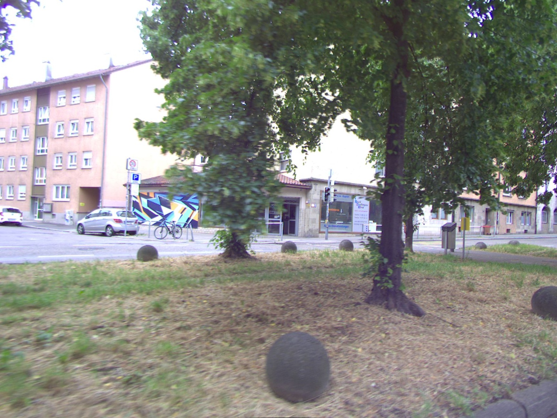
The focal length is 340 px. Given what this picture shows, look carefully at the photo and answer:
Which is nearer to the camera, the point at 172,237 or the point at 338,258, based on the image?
the point at 338,258

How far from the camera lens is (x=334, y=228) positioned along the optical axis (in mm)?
22734

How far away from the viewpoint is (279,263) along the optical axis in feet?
24.9

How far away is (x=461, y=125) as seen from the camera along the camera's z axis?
4.56 meters

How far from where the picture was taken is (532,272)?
7197 millimetres

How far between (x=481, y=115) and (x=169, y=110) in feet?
13.3

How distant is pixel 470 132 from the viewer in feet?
14.8

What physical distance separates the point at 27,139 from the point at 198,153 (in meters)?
38.2

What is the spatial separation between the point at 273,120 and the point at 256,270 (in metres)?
3.65

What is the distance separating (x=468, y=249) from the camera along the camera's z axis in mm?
13071

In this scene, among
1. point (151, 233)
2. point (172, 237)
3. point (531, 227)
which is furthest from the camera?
point (531, 227)

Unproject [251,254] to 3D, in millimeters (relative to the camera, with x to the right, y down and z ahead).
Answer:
(-648, 1067, 8348)

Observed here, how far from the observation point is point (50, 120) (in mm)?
31925

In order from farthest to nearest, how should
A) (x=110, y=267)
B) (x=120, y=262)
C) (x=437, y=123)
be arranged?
(x=120, y=262)
(x=110, y=267)
(x=437, y=123)

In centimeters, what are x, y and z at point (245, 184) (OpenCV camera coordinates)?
(-28, -20, 296)

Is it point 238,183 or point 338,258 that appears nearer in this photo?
point 238,183

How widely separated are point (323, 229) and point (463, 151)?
17.8m

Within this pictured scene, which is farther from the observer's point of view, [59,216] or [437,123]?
[59,216]

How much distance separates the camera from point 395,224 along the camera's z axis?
4188 mm

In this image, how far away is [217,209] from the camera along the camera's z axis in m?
2.91

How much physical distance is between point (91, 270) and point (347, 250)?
6976 millimetres

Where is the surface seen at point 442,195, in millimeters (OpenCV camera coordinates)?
(2323, -181, 4793)

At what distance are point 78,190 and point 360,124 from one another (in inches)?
1263
